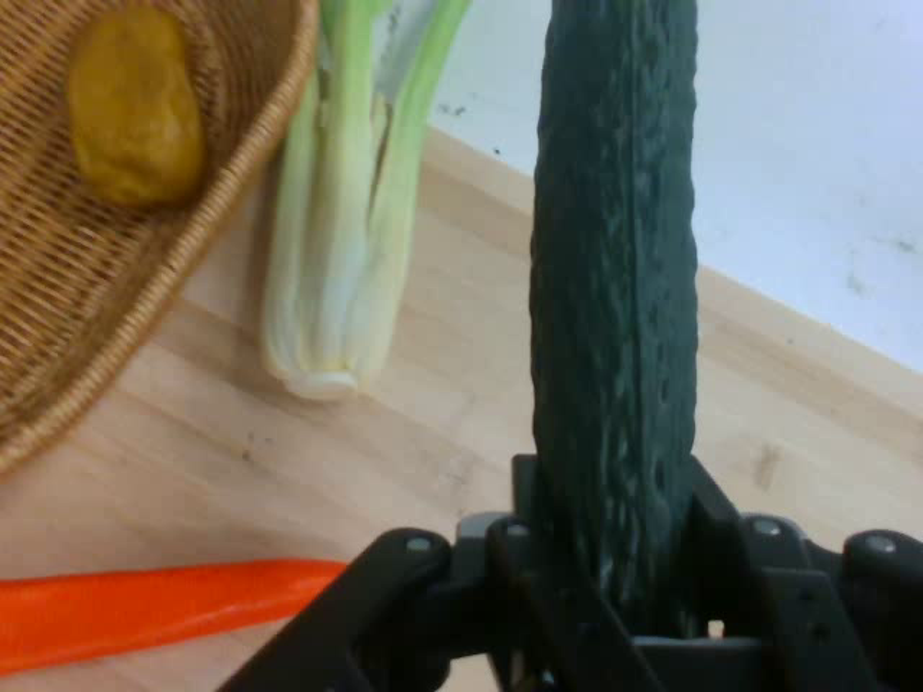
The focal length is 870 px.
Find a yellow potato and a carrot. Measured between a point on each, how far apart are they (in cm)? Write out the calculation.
Yellow potato: at (136, 108), depth ≈ 35.2 cm
Carrot: at (157, 613), depth ≈ 33.0 cm
Difference in the image plane ≈ 19.6 cm
Depth difference = 35.2 - 33.0 = 2.2 cm
Straight-line distance = sqrt(difference in the image plane^2 + depth difference^2) = sqrt(19.6^2 + 2.2^2) = 19.7 cm
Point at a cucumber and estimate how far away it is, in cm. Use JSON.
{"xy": [615, 289], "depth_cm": 14.7}
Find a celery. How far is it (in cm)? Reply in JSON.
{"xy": [354, 245], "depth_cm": 36.2}
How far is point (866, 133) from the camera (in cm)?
47.3
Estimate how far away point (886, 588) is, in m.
0.131
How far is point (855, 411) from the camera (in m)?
0.416
